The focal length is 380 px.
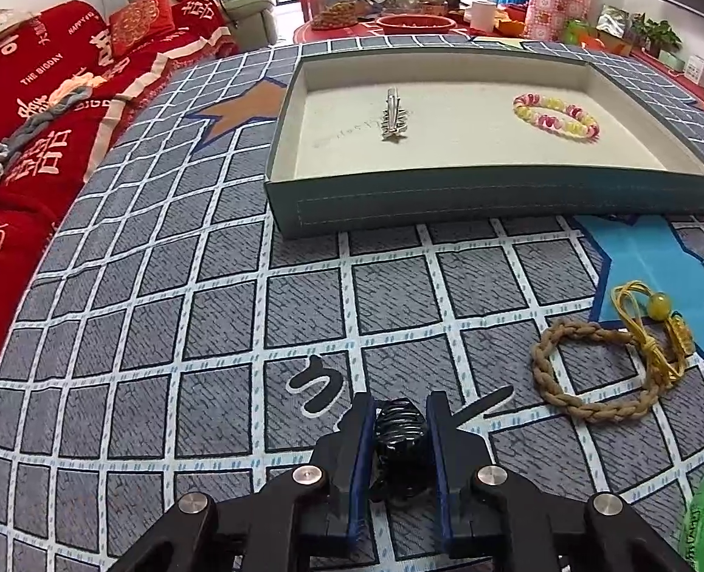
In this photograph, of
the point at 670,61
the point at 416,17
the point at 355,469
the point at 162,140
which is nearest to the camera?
the point at 355,469

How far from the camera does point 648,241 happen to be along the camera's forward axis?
16.4 centimetres

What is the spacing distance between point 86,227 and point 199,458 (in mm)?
215

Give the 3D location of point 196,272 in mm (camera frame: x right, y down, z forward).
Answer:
(-81, -8, 183)

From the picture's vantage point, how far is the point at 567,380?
0.408 ft

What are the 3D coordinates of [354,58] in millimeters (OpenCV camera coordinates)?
(-4, -206, 296)

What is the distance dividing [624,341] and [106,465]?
0.747 feet

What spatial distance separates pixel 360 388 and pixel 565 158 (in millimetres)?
202

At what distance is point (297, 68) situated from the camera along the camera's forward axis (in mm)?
276

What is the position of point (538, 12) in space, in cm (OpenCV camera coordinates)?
(114.6, -186.3, 177.7)

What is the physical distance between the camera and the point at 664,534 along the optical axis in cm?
7.7

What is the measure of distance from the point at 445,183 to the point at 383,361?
3.41 inches

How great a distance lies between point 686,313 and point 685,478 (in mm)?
87

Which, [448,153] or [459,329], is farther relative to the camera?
[448,153]

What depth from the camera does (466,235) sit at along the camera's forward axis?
17.8cm

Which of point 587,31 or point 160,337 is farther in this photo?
point 587,31

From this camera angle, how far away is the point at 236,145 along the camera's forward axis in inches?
10.45

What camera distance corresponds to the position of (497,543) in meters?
0.058

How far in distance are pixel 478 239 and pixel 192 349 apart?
14.3cm

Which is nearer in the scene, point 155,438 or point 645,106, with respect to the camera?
point 155,438

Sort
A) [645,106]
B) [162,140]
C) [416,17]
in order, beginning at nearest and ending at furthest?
1. [645,106]
2. [162,140]
3. [416,17]

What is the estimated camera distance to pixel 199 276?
18.1cm

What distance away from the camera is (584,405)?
11.1 centimetres
